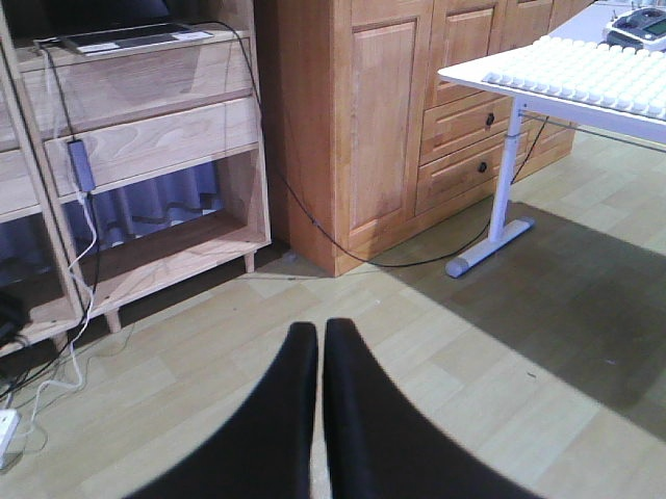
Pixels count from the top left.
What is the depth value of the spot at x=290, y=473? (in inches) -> 2.5 inches
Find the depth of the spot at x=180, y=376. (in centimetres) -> 133.4 centimetres
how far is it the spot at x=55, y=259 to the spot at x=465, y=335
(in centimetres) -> 110.0 centimetres
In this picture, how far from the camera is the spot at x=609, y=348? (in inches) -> 54.8 inches
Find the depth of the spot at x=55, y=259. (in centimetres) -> 128.8 centimetres
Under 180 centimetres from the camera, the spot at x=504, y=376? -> yes
